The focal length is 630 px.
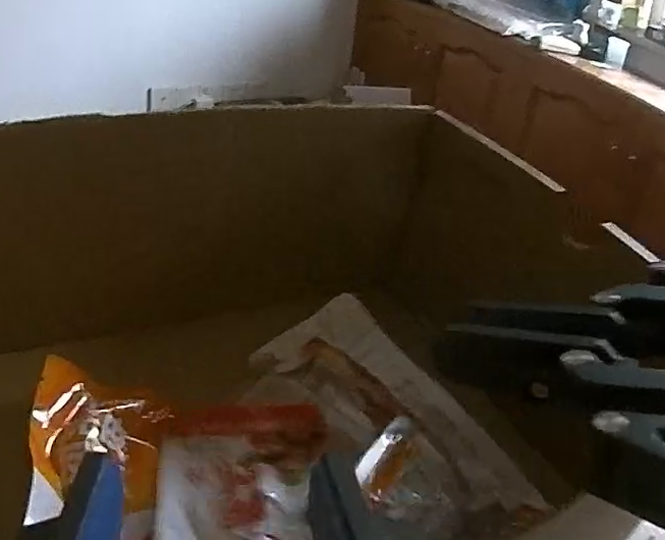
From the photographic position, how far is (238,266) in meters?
0.34

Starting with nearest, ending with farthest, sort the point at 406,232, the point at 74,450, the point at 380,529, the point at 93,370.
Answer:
the point at 380,529
the point at 74,450
the point at 93,370
the point at 406,232

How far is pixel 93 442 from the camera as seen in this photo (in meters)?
0.23

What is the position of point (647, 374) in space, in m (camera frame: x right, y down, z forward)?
(0.076, 0.023, 0.134)

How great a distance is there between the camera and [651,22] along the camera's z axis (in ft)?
5.38

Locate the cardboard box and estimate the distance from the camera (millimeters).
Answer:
(143, 205), 290 millimeters

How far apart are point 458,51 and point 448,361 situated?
70.38 inches

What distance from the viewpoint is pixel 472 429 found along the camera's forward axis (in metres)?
0.28

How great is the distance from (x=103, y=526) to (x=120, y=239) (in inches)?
8.55

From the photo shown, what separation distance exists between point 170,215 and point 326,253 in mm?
100

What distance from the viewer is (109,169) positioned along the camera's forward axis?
27.3 centimetres

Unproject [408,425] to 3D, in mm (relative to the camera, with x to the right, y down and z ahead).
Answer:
(35, 68, 271)

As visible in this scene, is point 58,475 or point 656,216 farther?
point 656,216

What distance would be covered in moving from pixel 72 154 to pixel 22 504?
0.15 m

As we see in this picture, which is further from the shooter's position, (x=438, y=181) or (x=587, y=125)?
(x=587, y=125)

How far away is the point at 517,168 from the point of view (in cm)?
30.6

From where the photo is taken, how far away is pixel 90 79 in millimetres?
1780

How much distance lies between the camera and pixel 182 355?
31.8cm
